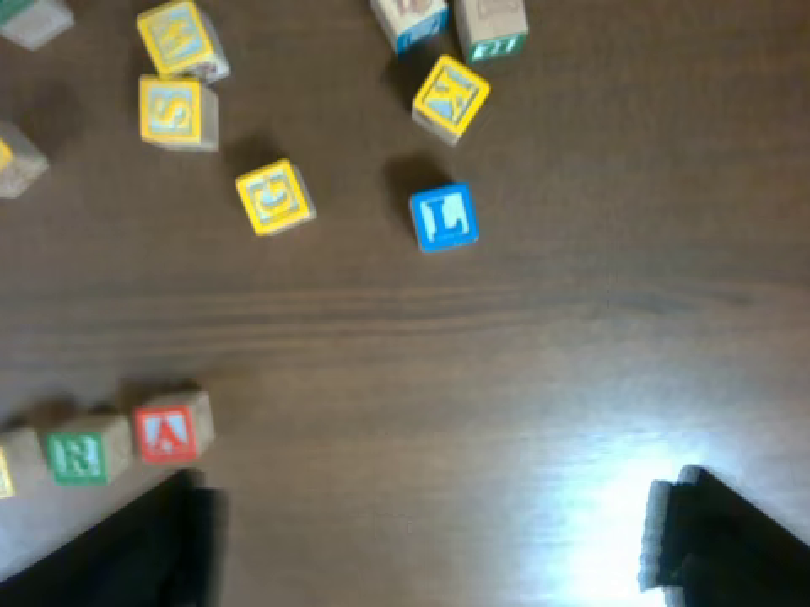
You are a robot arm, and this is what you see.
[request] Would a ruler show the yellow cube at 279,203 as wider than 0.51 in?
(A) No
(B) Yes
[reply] (B)
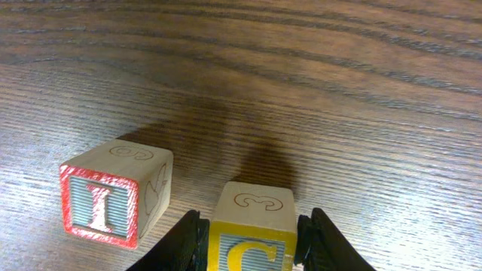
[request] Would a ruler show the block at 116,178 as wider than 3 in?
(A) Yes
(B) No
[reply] (B)
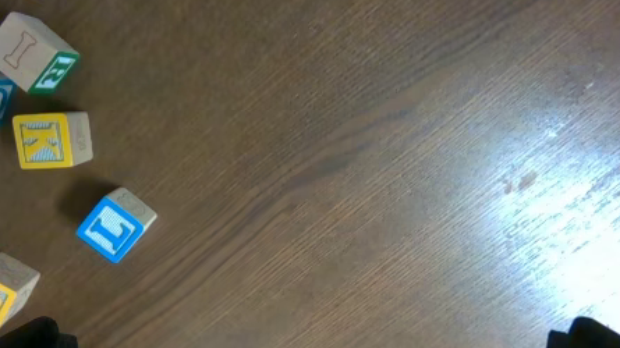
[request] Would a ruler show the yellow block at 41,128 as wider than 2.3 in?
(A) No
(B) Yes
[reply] (A)
